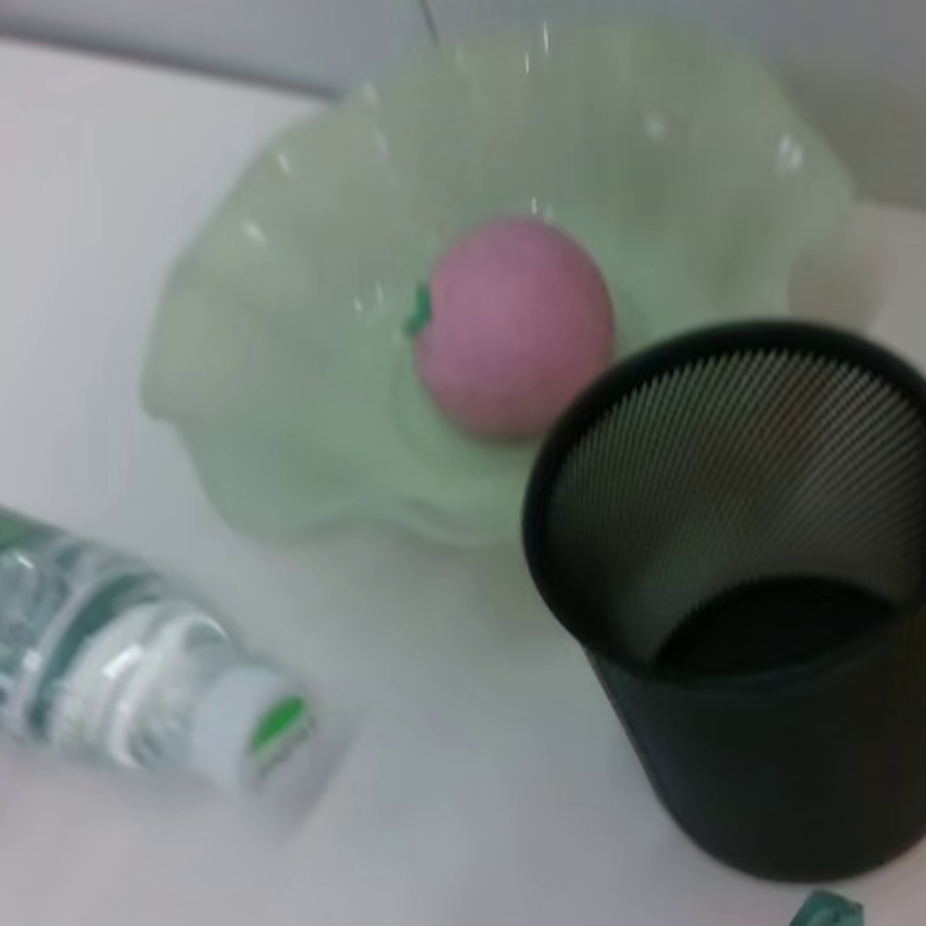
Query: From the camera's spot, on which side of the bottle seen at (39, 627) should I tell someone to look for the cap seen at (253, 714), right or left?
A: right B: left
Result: A: right
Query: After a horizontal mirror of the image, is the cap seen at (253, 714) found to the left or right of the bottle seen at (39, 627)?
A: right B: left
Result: B: left
